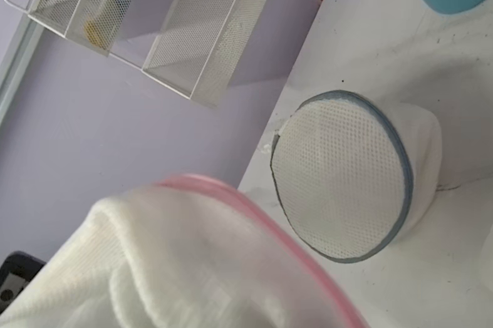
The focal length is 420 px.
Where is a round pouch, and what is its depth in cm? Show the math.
Position in the image: (344, 174)
Opposite edges: (270, 161), (434, 195)
Size in pixels = √((434 - 270)² + (195 - 161)²) = 167 px
Real size ≈ 17.3 cm
Depth = focal length × real size / size in pixels = 420 × 17.3 / 167 = 43.5 cm
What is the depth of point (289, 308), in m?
0.098
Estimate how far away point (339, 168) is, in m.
0.408
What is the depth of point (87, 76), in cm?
66.0
